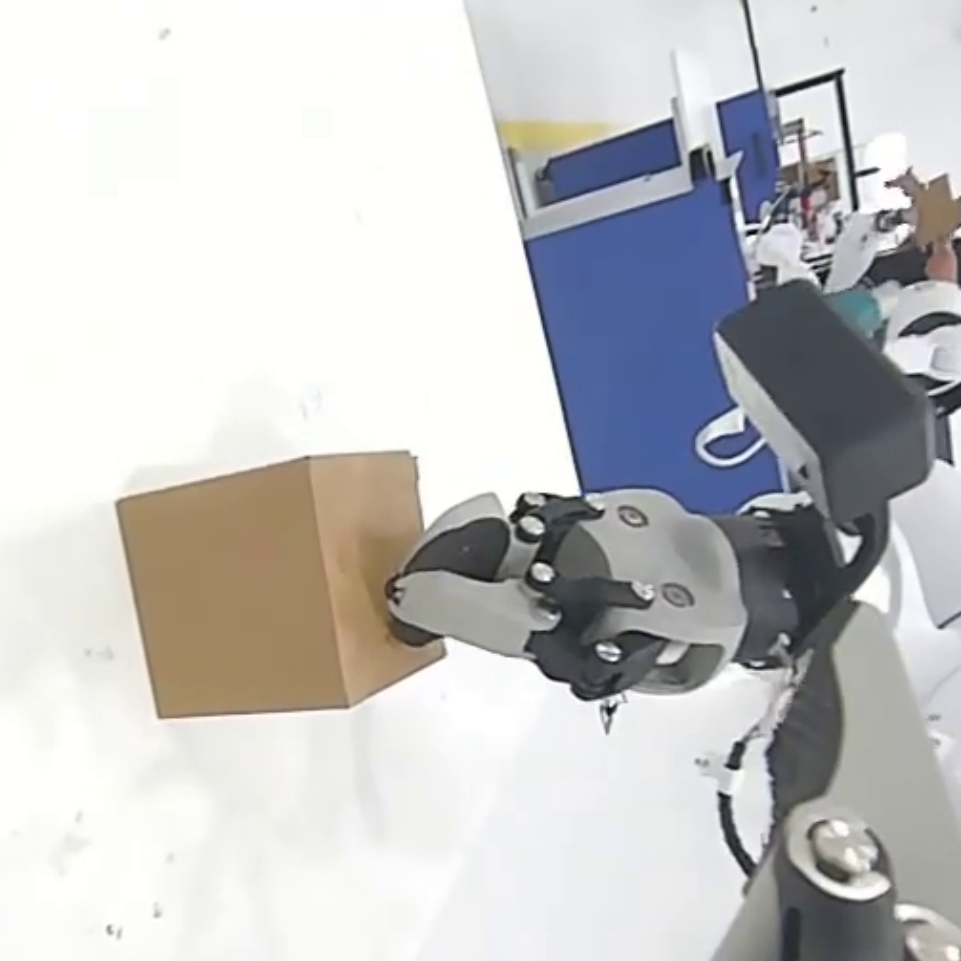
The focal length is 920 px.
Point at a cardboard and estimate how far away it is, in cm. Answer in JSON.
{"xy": [258, 576], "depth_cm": 29.8}
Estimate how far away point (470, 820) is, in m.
0.553
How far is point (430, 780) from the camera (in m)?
0.511
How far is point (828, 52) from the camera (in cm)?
621.9
